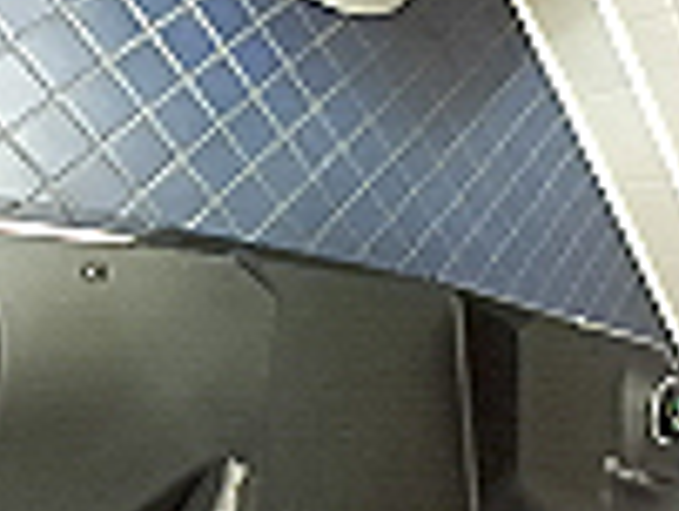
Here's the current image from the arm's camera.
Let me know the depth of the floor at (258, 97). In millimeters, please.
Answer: Around 610 millimeters.
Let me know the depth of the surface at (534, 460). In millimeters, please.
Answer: Around 408 millimeters.
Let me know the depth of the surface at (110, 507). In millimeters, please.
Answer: Around 245 millimeters.
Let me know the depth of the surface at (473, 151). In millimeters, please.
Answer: Around 797 millimeters.
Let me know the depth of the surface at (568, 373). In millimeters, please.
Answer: Around 441 millimeters.
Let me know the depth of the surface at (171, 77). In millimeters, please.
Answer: Around 557 millimeters.
